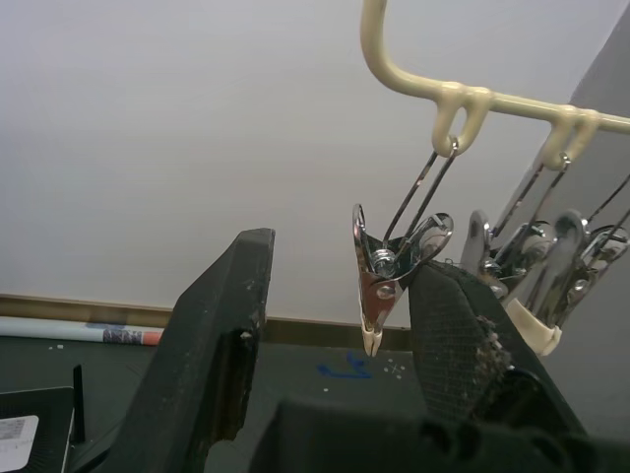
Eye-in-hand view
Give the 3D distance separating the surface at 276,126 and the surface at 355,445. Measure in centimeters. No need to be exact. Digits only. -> 66
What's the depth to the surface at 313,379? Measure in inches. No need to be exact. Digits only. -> 31
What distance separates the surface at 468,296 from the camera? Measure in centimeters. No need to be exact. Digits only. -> 8
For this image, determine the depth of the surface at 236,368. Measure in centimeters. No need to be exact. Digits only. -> 7
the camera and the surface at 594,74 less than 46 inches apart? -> Yes.
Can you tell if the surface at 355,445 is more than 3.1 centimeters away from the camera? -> Yes.
